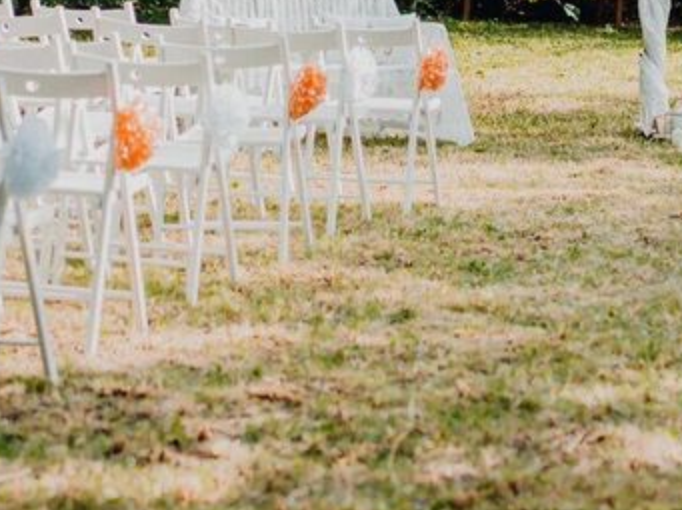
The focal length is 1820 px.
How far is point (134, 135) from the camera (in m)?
5.742
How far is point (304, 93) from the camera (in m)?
7.500
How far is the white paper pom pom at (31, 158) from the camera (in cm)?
500.0
